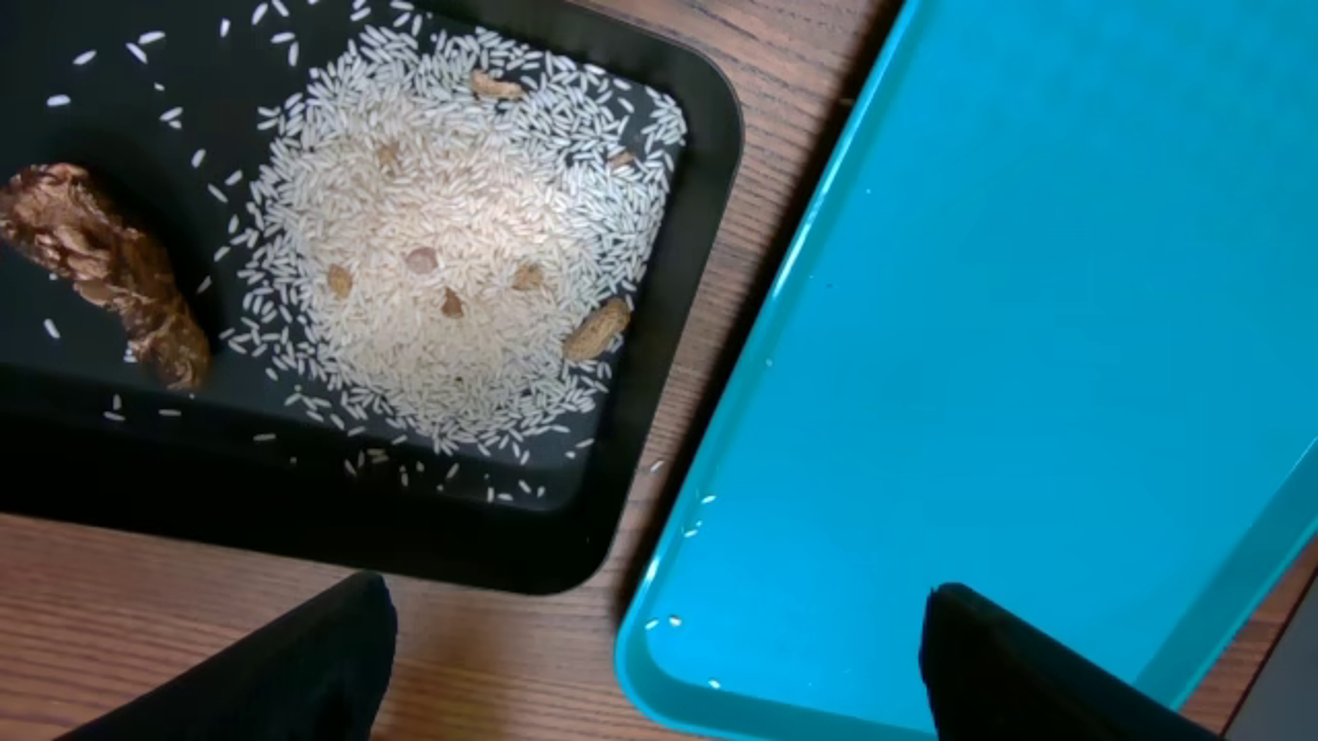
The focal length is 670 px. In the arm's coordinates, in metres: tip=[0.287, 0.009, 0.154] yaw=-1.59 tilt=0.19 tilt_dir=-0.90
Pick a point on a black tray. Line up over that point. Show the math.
Black tray: pixel (167, 476)
Spot straight below the gripper: (595, 325)
Offset right in the image ~ -0.153 m
Offset up in the image ~ -0.051 m
Image right, in the arm's axes = (cos(yaw), sin(yaw)) = (cos(-1.59), sin(-1.59)) = (-0.019, -1.000)
Image up, in the arm's axes = (-sin(yaw), cos(yaw)) = (1.000, -0.019)
Move = offset right * image right + offset up * image up = -0.153 * (-0.019, -1.000) + (-0.051) * (1.000, -0.019) = (-0.048, 0.154) m
New position = tip + move = (0.287, 0.009) + (-0.048, 0.154) = (0.239, 0.163) m
Length of the move = sqrt((-0.048)**2 + 0.154**2) = 0.161 m
Lined up before the move (within 0.02 m)? 0.161 >= 0.02, so no
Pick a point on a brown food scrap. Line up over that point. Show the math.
Brown food scrap: pixel (66, 227)
Spot straight below the gripper: (595, 325)
Offset right in the image ~ -0.151 m
Offset up in the image ~ 0.038 m
Image right, in the arm's axes = (cos(yaw), sin(yaw)) = (cos(-1.59), sin(-1.59)) = (-0.019, -1.000)
Image up, in the arm's axes = (-sin(yaw), cos(yaw)) = (1.000, -0.019)
Move = offset right * image right + offset up * image up = -0.151 * (-0.019, -1.000) + 0.038 * (1.000, -0.019) = (0.041, 0.150) m
New position = tip + move = (0.287, 0.009) + (0.041, 0.150) = (0.328, 0.159) m
Length of the move = sqrt(0.041**2 + 0.150**2) = 0.156 m
Lined up before the move (within 0.02 m)? 0.156 >= 0.02, so no
